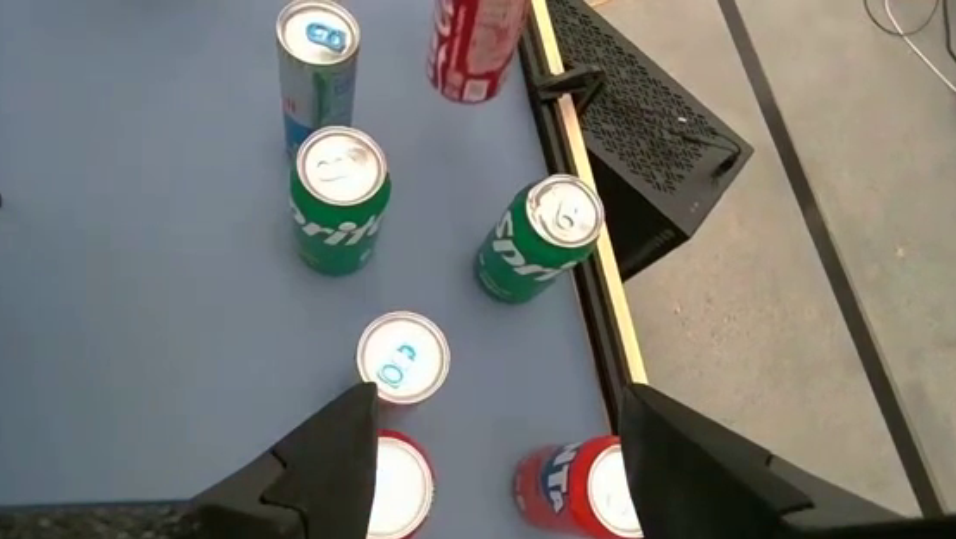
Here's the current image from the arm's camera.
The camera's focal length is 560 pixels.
<question>Would it be false to say the small blue can seen at 316,25 is to the left of the green can seen at 542,235 from the camera's view?</question>
<answer>no</answer>
<question>If this photo were rotated 180 degrees, which would then sit nearer the bottom edge, the small blue can seen at 316,25 or the green can seen at 542,235?</question>
<answer>the small blue can</answer>
<question>If the image is rotated 180 degrees, which side of the small blue can seen at 316,25 does the red can seen at 573,500 end up on: right or left?</question>
<answer>left</answer>
<question>If rows were numbered upward starting from the bottom edge, which of the small blue can seen at 316,25 or the red can seen at 573,500 would be in a lower-numbered row?</question>
<answer>the red can</answer>
<question>Are both of these false from the camera's view: 'the green can seen at 542,235 is right of the gripper' and 'the gripper is left of the green can seen at 542,235'?</question>
<answer>no</answer>
